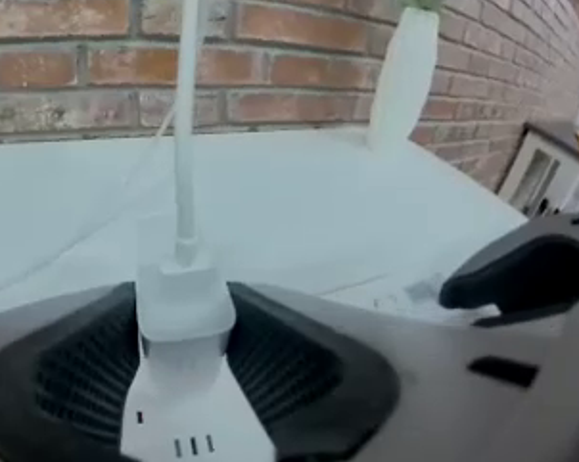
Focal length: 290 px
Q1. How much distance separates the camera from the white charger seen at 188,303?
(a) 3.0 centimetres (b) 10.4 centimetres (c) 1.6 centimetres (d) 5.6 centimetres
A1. (b) 10.4 centimetres

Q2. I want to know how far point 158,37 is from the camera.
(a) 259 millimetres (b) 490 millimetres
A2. (a) 259 millimetres

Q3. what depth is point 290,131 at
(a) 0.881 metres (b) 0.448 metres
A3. (b) 0.448 metres

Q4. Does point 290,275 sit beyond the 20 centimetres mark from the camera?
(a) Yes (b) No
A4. (a) Yes

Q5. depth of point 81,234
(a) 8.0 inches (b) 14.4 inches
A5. (a) 8.0 inches

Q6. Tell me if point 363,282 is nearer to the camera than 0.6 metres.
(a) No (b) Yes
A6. (b) Yes

